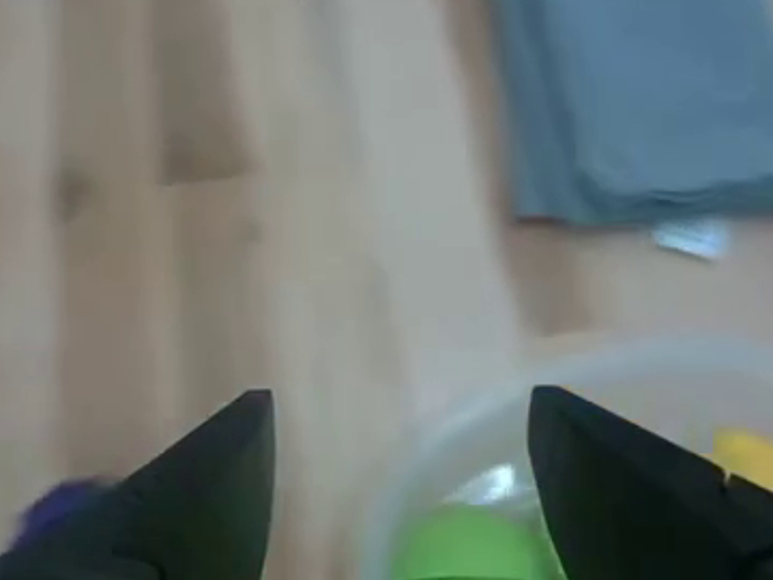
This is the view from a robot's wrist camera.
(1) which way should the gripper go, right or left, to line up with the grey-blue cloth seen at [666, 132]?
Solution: right
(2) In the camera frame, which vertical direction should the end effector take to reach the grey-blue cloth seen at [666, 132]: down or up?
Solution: up
